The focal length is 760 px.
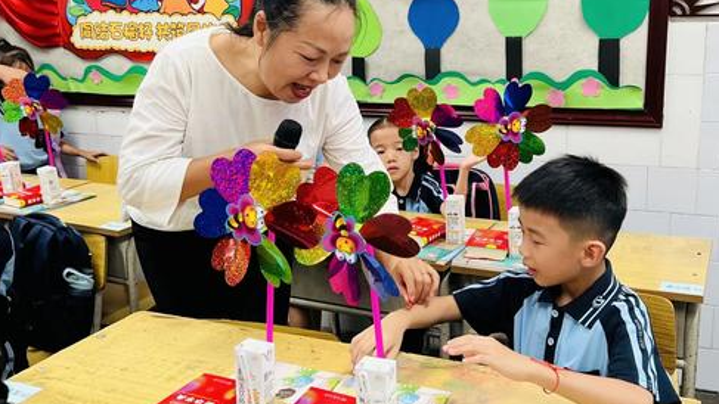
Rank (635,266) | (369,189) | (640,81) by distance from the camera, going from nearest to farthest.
(369,189), (635,266), (640,81)

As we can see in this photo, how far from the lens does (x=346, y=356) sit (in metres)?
1.69

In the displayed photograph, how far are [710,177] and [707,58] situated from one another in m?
0.50

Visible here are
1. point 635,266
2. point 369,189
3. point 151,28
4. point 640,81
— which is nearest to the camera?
point 369,189

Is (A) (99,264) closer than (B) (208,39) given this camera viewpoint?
No

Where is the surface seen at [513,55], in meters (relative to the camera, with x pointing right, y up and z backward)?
(0.70, 0.67, -3.44)

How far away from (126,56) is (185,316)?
2.88 meters

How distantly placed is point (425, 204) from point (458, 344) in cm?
193

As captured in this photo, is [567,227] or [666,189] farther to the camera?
[666,189]

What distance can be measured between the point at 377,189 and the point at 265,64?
1.59 ft

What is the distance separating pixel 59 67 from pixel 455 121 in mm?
2992

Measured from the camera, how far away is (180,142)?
1743mm

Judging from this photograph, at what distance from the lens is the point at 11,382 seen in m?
1.63

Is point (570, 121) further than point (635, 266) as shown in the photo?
Yes

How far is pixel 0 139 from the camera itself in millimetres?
4527

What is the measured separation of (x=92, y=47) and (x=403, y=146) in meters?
2.58

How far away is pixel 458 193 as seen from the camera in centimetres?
302

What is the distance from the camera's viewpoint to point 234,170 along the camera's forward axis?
1350 mm

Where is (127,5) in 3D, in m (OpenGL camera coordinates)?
(-1.32, 1.13, -4.38)

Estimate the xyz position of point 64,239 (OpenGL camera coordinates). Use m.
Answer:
(-1.00, -0.13, -2.62)

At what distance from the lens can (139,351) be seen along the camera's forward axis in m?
1.74

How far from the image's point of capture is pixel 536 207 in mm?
1624

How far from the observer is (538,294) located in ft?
5.54
